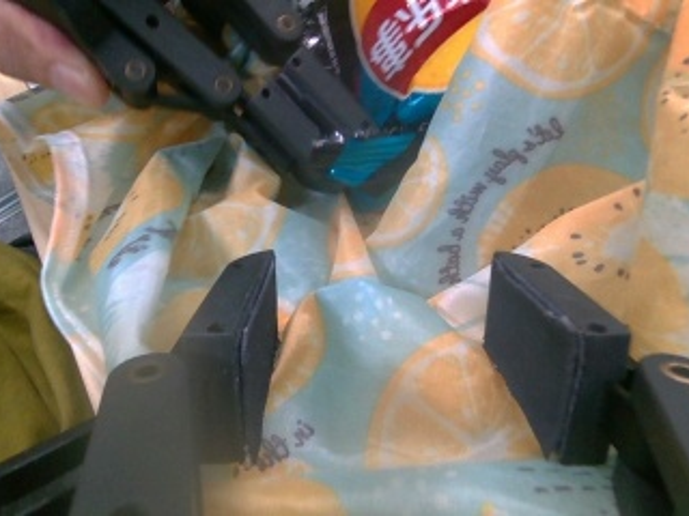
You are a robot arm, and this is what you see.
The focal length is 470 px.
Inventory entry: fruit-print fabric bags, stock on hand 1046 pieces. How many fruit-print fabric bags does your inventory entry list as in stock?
The entry lists 1046 pieces in stock.
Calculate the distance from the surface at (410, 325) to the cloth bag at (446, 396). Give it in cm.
Approx. 1.7 centimetres.
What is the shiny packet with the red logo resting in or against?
The folds of the patterned cloth
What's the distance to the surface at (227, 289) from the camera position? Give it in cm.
Approx. 8.3 centimetres.
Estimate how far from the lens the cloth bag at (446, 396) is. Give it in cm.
Approx. 9.8 centimetres.
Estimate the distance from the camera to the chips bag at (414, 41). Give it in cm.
Approx. 13.7 centimetres.
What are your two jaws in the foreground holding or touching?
They are spread apart over the patterned cloth, with nothing clearly gripped between them.
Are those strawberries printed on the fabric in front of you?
No, they're orange slices.
